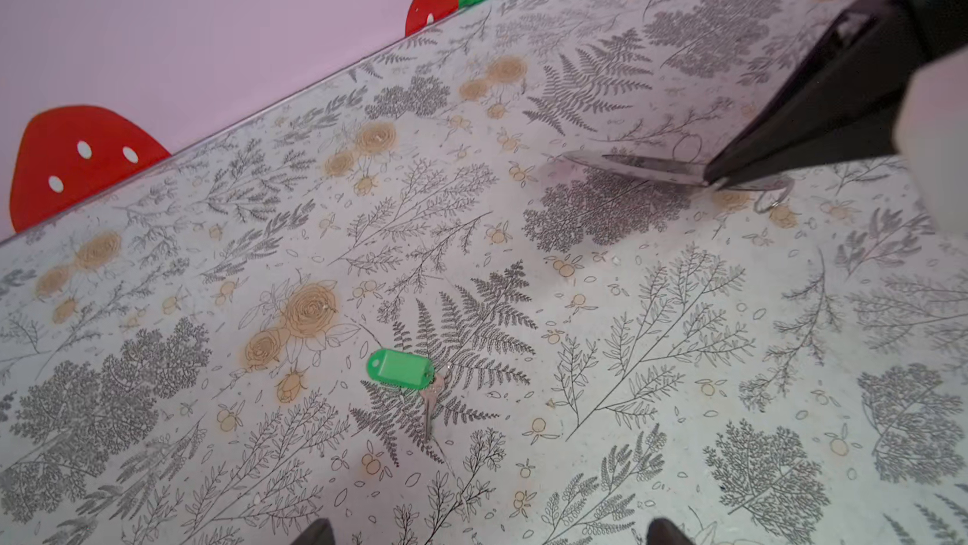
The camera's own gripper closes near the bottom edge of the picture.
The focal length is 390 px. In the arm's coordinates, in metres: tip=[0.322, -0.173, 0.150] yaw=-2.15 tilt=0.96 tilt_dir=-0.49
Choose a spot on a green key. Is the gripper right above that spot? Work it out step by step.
Green key: at (396, 368)
Going straight down, the gripper lands at: (522, 540)
Offset right in the image ~ -0.082 m
Offset up in the image ~ 0.097 m
Image right, in the arm's axes = (cos(yaw), sin(yaw)) = (cos(-2.15), sin(-2.15)) = (-0.547, -0.837)
Image up, in the arm's axes = (-sin(yaw), cos(yaw)) = (0.837, -0.547)
Move = offset right * image right + offset up * image up = -0.082 * (-0.547, -0.837) + 0.097 * (0.837, -0.547) = (0.126, 0.016) m
Goal = tip + move = (0.322, -0.173) + (0.126, 0.016) = (0.448, -0.157) m
Distance to move = sqrt(0.126**2 + 0.016**2) = 0.127 m
Lined up (within 0.02 m)? 0.127 >= 0.02, so no
